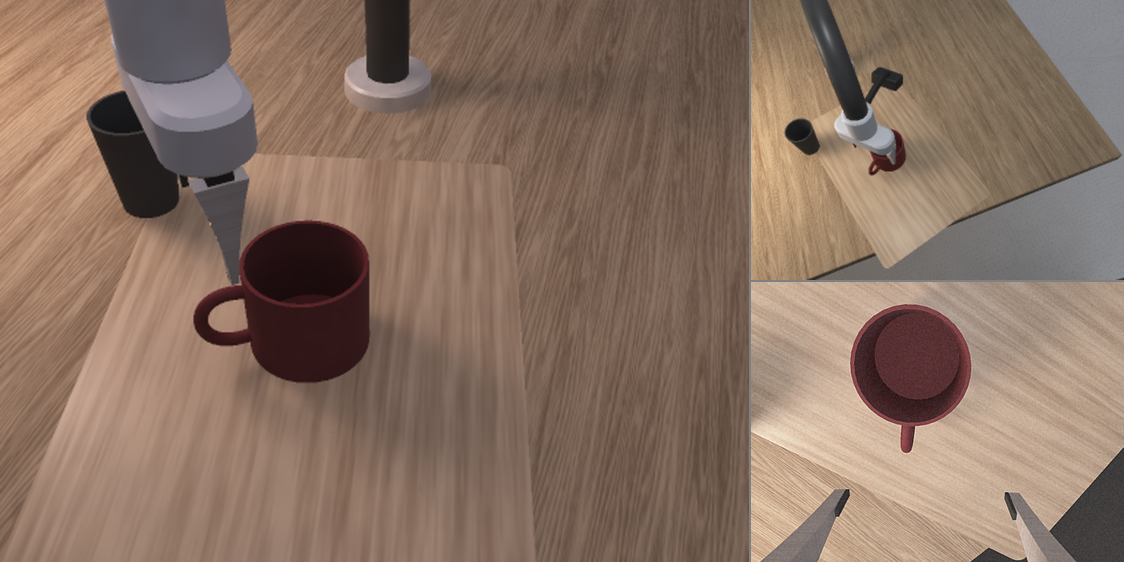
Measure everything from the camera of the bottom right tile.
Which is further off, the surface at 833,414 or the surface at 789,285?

the surface at 833,414

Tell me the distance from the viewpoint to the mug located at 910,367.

27.5 centimetres

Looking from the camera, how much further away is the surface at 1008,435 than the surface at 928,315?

4.5 centimetres

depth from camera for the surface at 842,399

29.0 centimetres

